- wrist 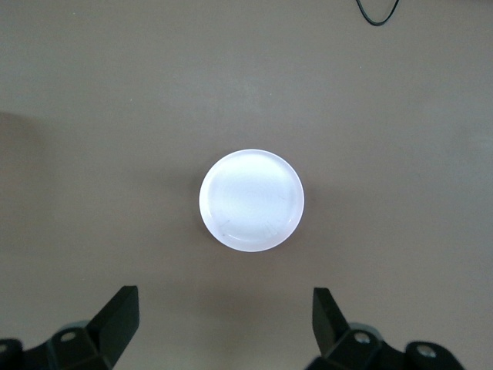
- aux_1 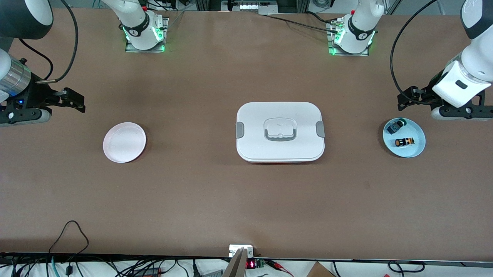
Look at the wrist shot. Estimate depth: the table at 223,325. The distance from the camera to the table at 223,325 is 58.7 cm.
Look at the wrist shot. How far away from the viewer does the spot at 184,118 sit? Seen from the camera, the spot at 184,118 lies at a depth of 51.7 cm.
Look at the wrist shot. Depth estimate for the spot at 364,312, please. The spot at 364,312 sits 58.5 cm from the camera.
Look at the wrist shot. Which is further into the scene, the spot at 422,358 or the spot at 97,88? Looking at the spot at 422,358 and the spot at 97,88, the one further back is the spot at 97,88.
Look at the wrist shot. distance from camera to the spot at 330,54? The spot at 330,54 sits 50.1 cm from the camera.
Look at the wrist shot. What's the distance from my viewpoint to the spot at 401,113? The camera is separated from the spot at 401,113 by 51.9 cm.
